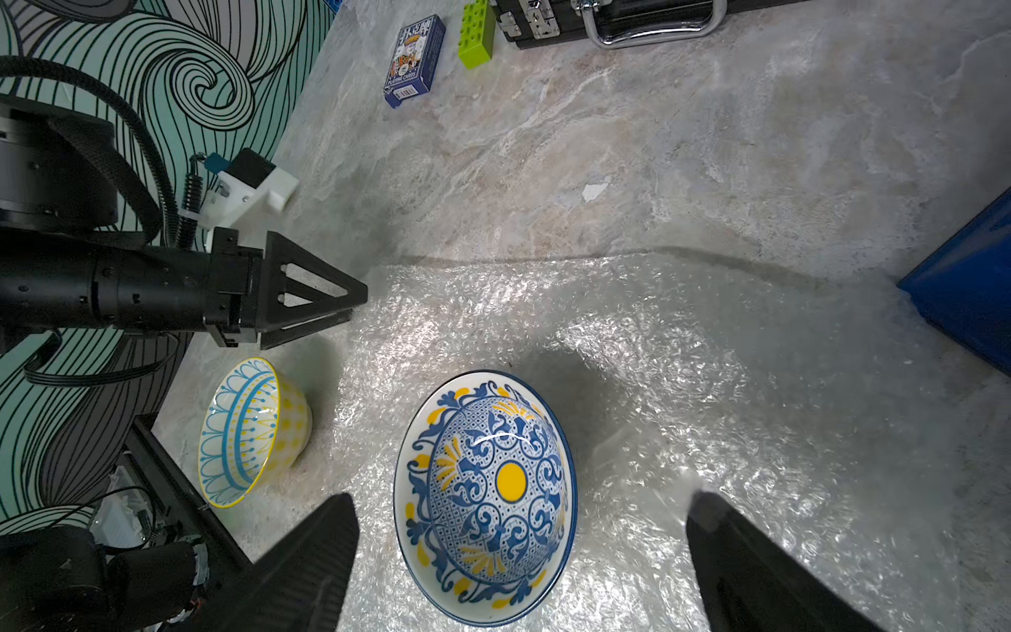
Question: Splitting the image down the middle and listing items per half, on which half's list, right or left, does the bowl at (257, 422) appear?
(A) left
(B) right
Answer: (A)

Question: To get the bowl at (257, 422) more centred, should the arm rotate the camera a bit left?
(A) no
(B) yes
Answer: (B)

